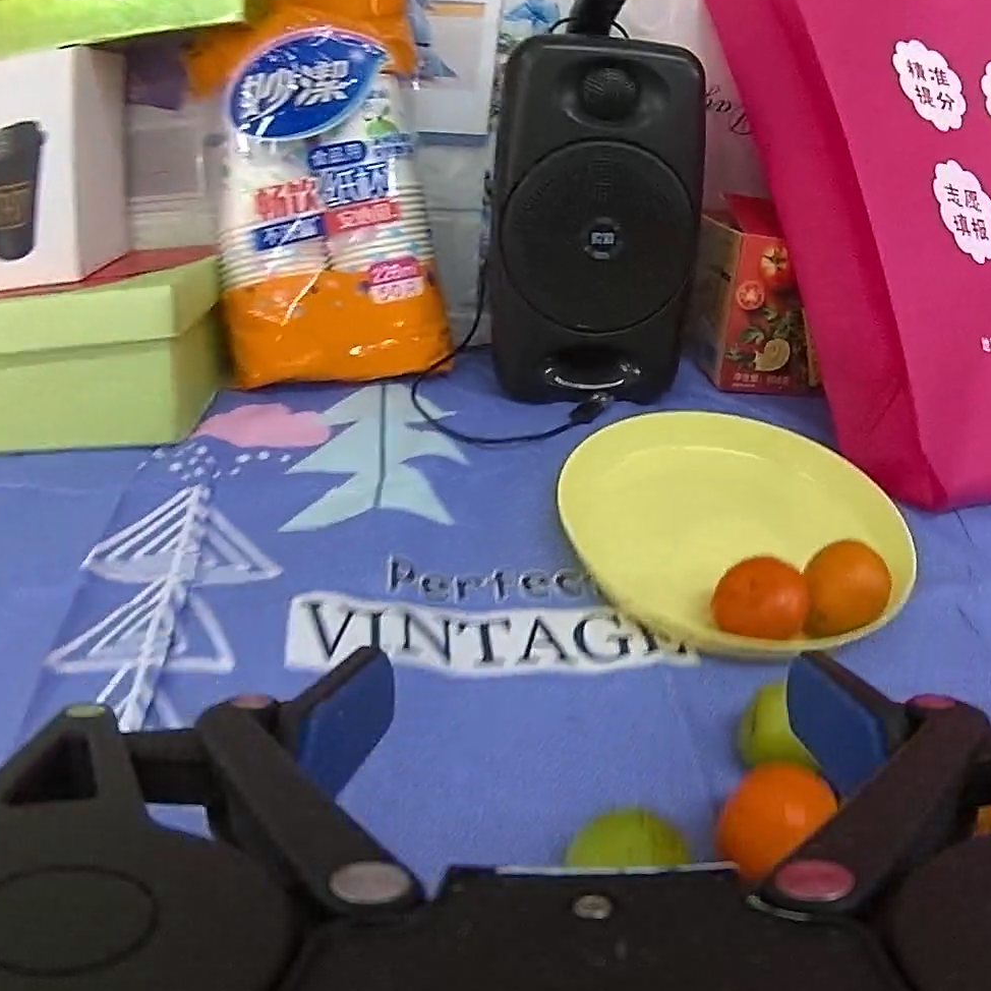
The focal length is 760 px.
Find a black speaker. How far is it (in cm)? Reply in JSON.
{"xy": [602, 124], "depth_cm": 40.9}
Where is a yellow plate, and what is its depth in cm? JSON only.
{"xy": [664, 501], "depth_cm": 40.0}
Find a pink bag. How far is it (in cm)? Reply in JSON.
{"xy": [919, 97], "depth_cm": 43.2}
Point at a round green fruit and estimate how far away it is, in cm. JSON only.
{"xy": [631, 836], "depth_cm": 20.0}
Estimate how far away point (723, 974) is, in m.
0.05
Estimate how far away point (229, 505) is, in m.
0.36
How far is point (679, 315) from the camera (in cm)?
47.6
